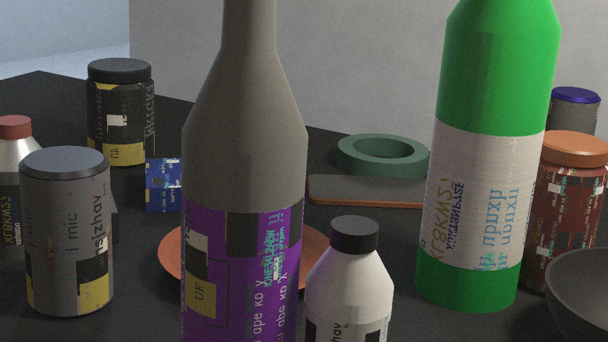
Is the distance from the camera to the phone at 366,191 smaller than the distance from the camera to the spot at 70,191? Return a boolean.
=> False
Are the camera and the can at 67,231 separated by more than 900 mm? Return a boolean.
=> False
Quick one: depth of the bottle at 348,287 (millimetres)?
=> 481 mm.
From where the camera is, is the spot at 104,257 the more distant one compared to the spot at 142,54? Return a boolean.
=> False
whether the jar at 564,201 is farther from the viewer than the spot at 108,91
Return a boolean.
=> False
